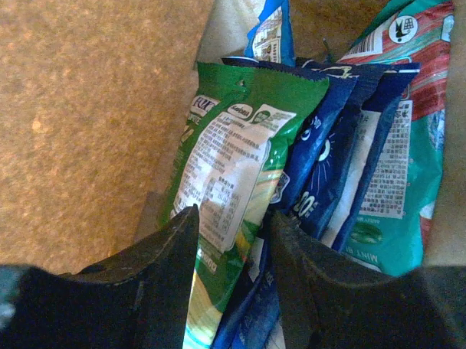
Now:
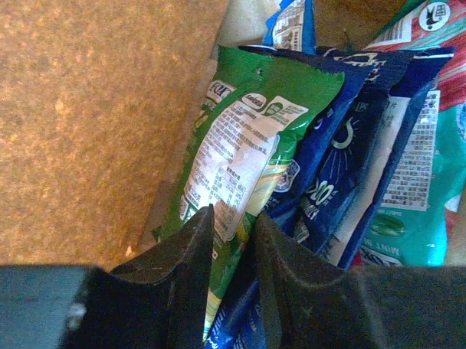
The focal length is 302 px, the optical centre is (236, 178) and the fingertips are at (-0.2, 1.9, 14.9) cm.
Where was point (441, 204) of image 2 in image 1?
[416, 212]
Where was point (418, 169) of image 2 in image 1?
[394, 177]
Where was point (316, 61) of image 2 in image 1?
[297, 71]
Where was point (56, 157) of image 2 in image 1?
[35, 175]
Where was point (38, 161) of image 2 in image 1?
[17, 181]
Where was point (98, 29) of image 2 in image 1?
[73, 49]
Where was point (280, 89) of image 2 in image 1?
[265, 98]
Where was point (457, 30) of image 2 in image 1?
[425, 42]
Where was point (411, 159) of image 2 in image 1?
[387, 168]
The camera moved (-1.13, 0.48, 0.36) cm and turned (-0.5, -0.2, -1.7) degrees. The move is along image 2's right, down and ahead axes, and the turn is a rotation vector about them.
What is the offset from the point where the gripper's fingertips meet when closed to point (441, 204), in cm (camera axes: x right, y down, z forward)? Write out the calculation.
Same point in image 1: (416, 212)
Lens distortion: small
With the camera's turn undone = (416, 212) rotated by (0.5, 0.2, 1.7) degrees = (416, 215)
Parallax in x = 416 - 441 = -25 px
Pixels from centre = 416 - 236 = 180 px
Depth = (focal length · move right - pixels from centre · move ahead) / parallax = (302 · (-1.13) - 180 · 0.36) / (-25) = (-341.26 - 64.8) / (-25) = -406.06 / (-25) = 16.2 cm
Right of the camera ≈ 11.2 cm
Down from the camera ≈ 1.4 cm
Offset = (right, down, depth) - fingertips = (11.2, 1.4, 16.2) - (-0.2, 1.9, 14.9) = (11.4, -0.5, 1.3) cm
Between the fingers? no
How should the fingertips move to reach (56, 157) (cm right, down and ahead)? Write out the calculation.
Same point in image 1: (35, 175)
Lens distortion: small, but the parallax is too slight for a reliable depth
Depth ≈ 15.3 cm
Right of the camera ≈ -9.3 cm
Down from the camera ≈ -1.1 cm
Offset = (right, down, depth) - fingertips = (-9.3, -1.1, 15.3) - (-0.2, 1.9, 14.9) = (-9.1, -3.0, 0.4) cm
Between the fingers? no
